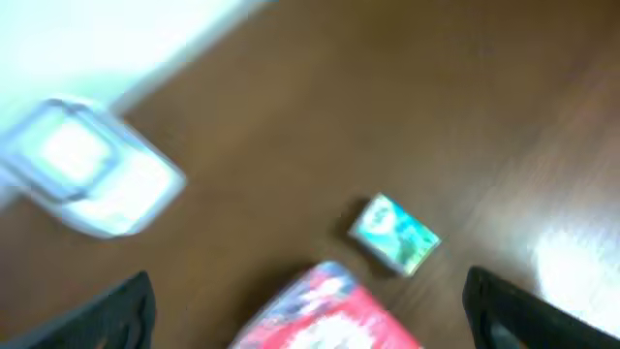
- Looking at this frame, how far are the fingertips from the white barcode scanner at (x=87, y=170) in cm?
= 27.5
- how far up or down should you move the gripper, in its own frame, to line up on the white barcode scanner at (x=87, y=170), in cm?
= 4.7 down
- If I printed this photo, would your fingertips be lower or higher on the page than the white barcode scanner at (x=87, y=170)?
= lower
